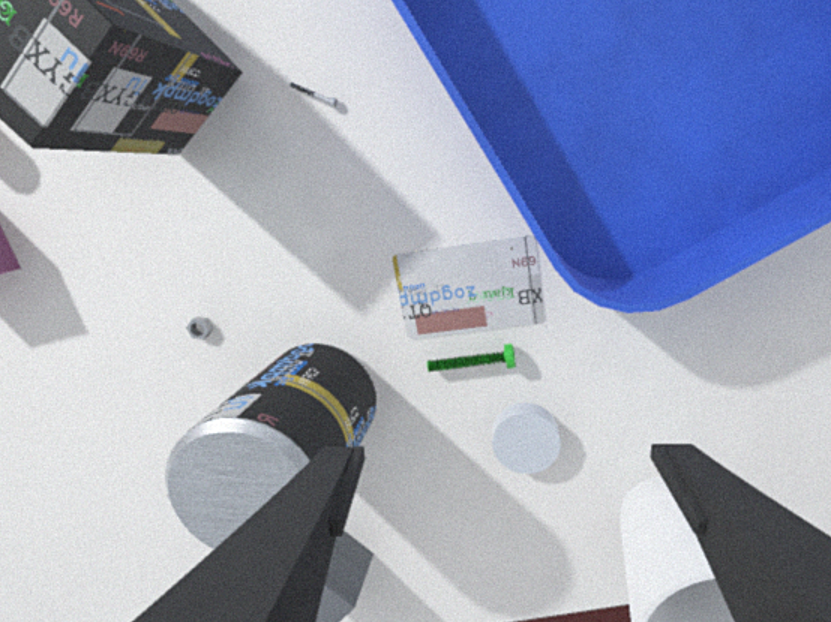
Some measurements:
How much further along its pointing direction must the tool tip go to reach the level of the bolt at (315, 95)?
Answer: 203 millimetres
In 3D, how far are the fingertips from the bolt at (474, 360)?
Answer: 190 millimetres
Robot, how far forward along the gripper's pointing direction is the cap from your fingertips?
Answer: 169 millimetres
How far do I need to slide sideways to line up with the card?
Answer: left: 6 millimetres
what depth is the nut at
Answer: 328 millimetres
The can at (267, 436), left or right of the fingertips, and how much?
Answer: left: 96 millimetres
